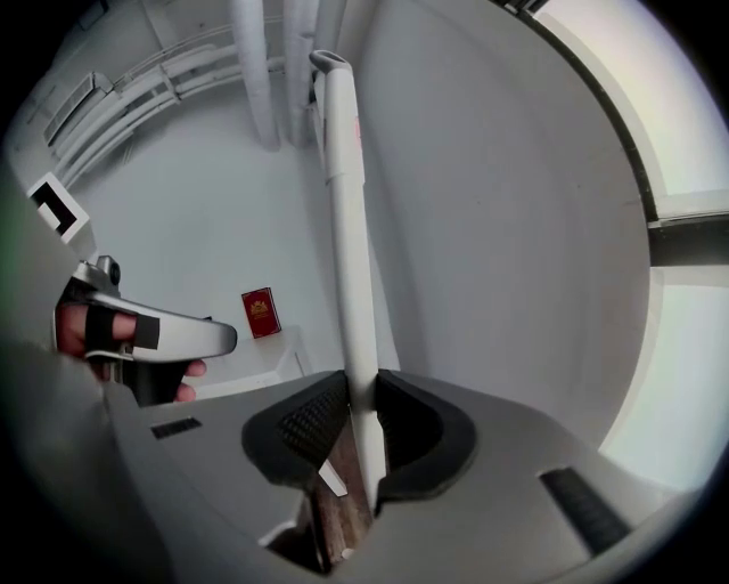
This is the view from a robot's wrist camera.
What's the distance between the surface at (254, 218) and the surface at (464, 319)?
around 120.0 cm

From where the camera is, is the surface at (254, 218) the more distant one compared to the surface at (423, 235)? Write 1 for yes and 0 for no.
1

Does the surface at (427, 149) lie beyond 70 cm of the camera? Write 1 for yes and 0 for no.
0

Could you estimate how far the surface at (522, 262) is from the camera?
around 26.4 cm

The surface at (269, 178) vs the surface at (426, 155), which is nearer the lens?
the surface at (426, 155)

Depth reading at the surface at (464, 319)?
around 47.4 cm

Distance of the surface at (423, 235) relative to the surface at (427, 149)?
around 27.1 cm

